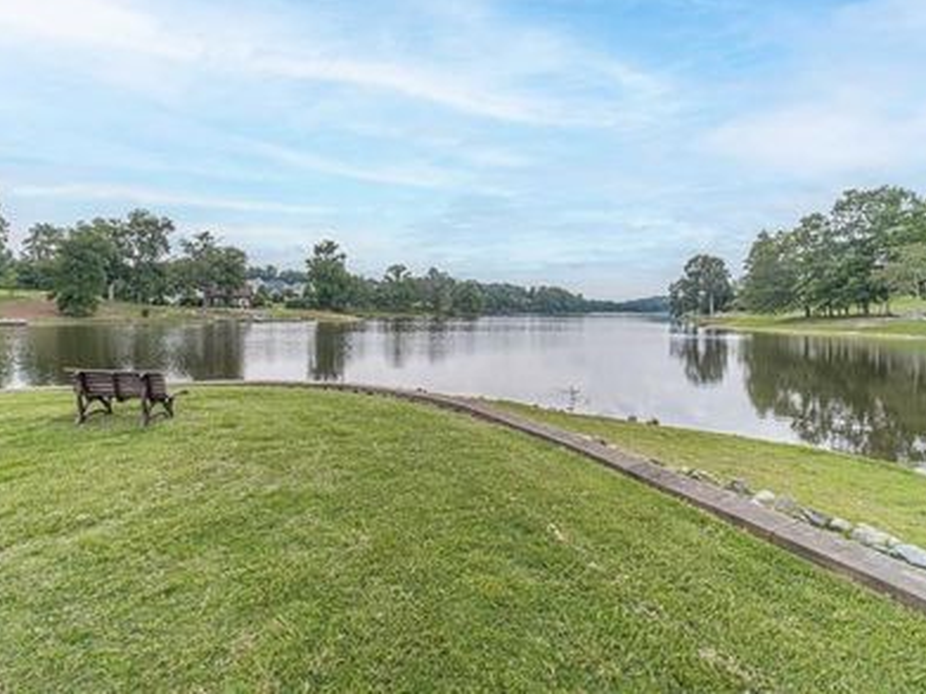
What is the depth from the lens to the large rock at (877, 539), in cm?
477.3
